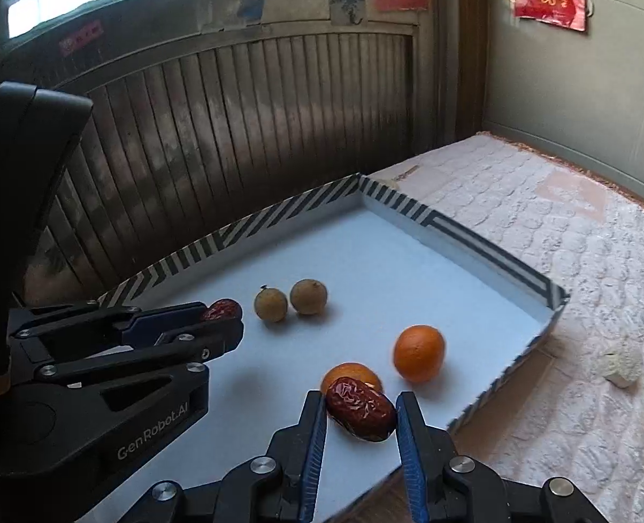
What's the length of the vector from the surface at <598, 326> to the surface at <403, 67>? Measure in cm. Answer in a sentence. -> distance from the surface at <598, 326> to the surface at <403, 67> is roughly 54.4 cm
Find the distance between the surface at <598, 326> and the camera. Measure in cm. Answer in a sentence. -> The distance from the camera to the surface at <598, 326> is 18.1 cm.
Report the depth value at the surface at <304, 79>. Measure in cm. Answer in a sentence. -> The distance from the camera to the surface at <304, 79> is 41.7 cm.
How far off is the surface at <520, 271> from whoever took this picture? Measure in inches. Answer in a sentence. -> Seen from the camera, the surface at <520, 271> lies at a depth of 7.7 in.
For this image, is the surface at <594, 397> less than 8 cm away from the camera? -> no
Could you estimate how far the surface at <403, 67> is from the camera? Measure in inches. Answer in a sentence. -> Measured from the camera, the surface at <403, 67> is 20.8 in away.
